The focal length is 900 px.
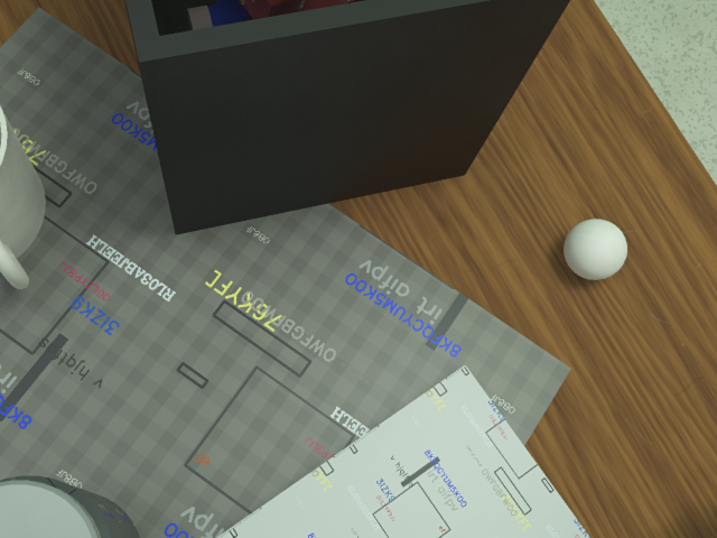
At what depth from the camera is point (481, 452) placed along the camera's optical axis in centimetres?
55.2

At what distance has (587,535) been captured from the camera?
545 millimetres

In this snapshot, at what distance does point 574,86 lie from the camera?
652mm

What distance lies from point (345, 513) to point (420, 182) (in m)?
0.22

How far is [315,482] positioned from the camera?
534mm

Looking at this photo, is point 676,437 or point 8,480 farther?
point 676,437

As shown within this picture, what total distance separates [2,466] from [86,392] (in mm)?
64

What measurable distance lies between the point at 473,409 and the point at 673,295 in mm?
166

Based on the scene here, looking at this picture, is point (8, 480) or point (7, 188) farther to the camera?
point (7, 188)

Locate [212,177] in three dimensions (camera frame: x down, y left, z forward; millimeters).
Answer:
(-52, 83, 509)

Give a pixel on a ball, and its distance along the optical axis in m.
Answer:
[595, 249], 0.575 m

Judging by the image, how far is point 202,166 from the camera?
1.609 ft

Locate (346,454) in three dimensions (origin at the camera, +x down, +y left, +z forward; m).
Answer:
(0.111, 0.007, 0.541)

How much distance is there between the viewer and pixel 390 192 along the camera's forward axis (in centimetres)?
61.1

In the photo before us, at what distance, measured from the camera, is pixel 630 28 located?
1462 mm

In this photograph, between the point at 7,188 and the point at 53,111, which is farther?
the point at 53,111

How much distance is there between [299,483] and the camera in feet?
1.75

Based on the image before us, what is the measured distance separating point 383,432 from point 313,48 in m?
0.25
